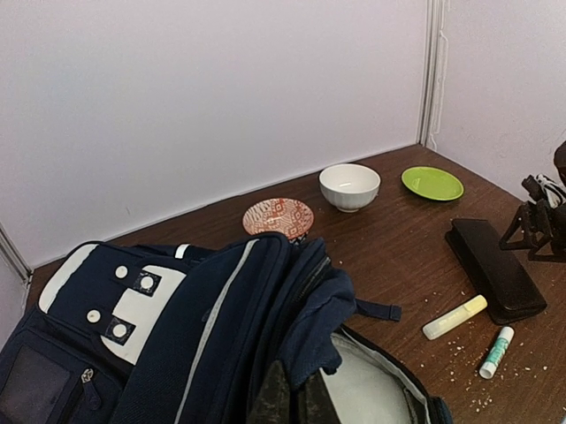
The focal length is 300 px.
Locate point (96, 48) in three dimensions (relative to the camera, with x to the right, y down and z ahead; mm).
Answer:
(-344, -308, 390)

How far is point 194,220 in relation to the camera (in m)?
0.607

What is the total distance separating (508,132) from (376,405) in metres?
0.756

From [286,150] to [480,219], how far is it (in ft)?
1.505

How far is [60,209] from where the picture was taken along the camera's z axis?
0.496 metres

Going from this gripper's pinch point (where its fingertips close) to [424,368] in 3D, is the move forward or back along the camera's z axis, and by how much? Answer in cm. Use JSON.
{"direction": "forward", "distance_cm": 22.3}

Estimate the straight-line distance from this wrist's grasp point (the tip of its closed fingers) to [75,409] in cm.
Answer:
30.3

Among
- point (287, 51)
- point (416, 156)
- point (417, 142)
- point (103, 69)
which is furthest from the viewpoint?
point (417, 142)

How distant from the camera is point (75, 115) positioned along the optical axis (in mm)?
430

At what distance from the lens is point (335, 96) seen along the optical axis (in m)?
0.681

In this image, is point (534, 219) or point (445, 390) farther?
point (534, 219)

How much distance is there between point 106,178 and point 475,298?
27.33 inches

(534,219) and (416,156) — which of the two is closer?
(534,219)

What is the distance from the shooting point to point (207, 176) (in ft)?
2.084

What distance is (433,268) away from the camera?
45.2cm

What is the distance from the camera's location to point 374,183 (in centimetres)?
57.1

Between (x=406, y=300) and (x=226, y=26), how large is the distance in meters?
0.580

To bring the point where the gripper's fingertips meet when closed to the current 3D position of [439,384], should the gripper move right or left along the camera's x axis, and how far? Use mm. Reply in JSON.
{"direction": "right", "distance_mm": 181}

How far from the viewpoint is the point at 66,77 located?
38.7 cm

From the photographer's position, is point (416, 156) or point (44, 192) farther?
point (416, 156)

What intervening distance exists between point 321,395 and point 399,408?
0.259m

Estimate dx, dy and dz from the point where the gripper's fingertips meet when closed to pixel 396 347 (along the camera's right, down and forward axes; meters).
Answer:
(0.136, 0.111, 0.253)

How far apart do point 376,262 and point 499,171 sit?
0.550 meters

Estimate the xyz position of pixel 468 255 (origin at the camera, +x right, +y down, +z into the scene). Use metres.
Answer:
(0.301, 0.059, 0.440)

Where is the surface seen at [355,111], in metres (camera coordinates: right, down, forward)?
(0.172, -0.287, 0.732)

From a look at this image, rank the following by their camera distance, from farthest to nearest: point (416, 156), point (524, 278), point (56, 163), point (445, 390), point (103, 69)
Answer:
point (416, 156), point (56, 163), point (103, 69), point (524, 278), point (445, 390)

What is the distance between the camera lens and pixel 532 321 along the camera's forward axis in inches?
13.32
